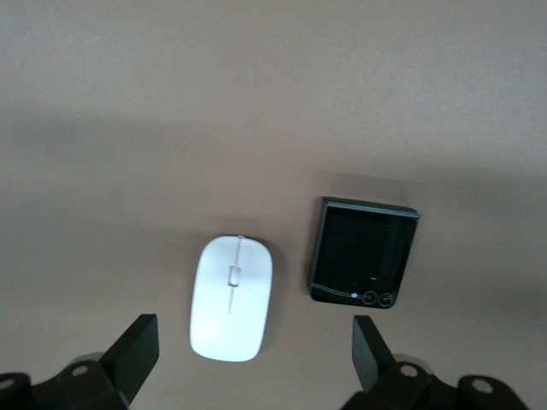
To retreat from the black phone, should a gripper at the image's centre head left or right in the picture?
left
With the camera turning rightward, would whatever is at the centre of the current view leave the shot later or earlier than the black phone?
earlier
